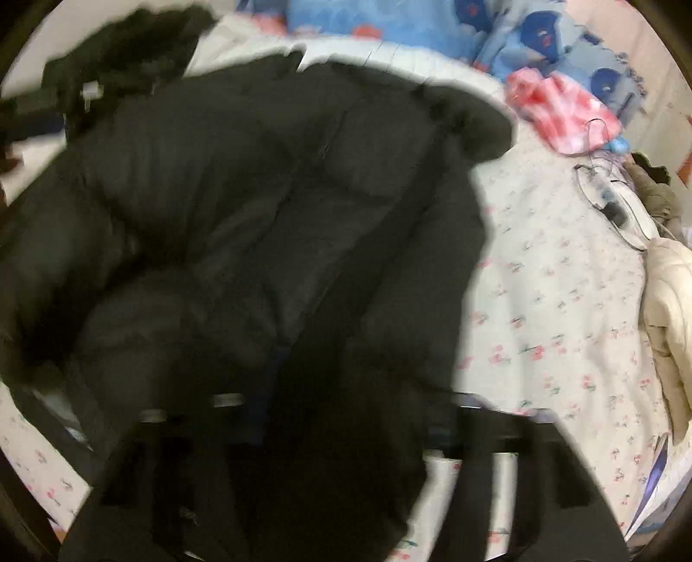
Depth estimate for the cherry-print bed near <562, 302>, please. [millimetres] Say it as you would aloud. one hundred ninety-nine millimetres
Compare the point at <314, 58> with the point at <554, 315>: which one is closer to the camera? the point at <554, 315>
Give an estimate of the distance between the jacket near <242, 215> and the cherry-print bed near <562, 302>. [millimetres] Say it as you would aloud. two hundred ninety-two millimetres
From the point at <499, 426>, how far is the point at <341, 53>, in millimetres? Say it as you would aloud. eight hundred thirty-three millimetres
